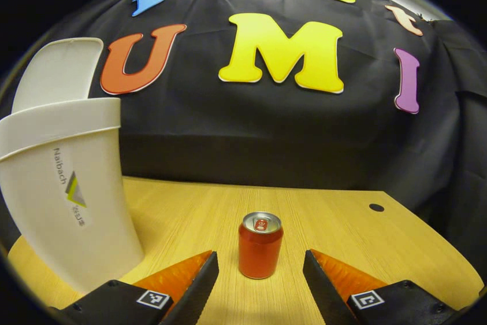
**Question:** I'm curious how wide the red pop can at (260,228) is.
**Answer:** 5.2 cm.

